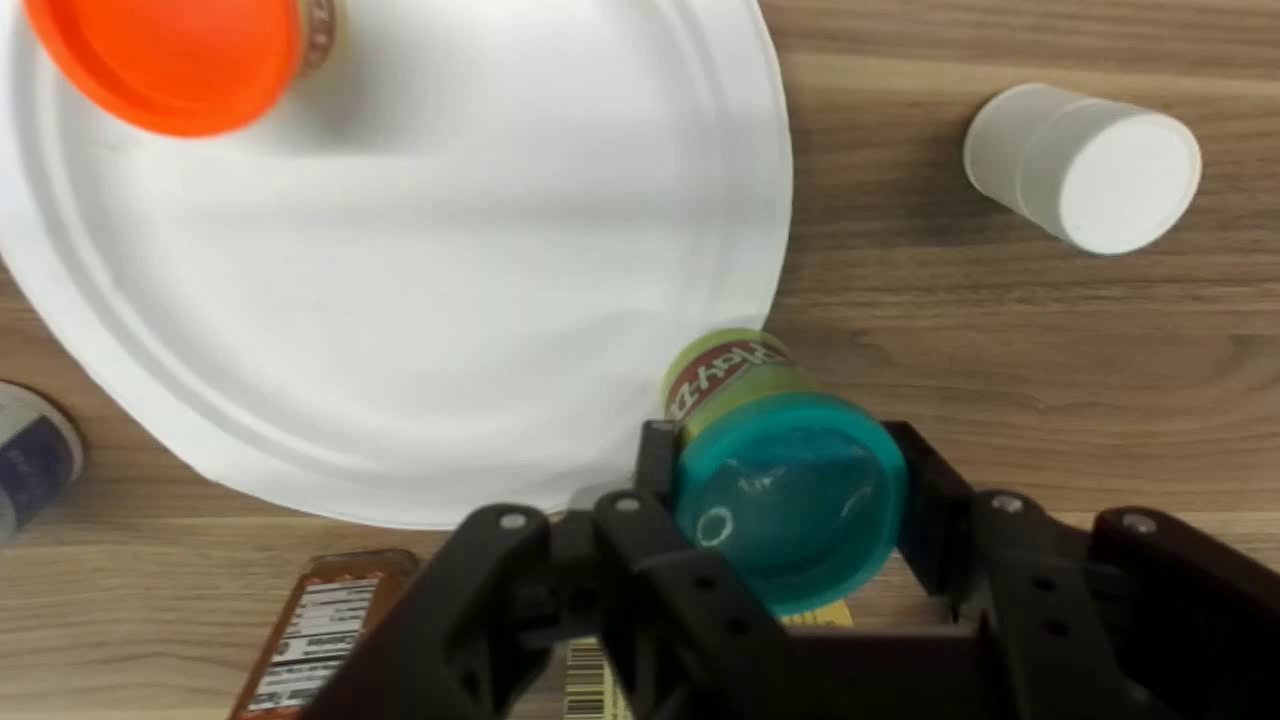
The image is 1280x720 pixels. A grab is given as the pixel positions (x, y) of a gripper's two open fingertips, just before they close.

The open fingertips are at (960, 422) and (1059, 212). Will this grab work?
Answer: No

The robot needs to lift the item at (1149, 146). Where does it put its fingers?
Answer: [[1002, 252], [1127, 54]]

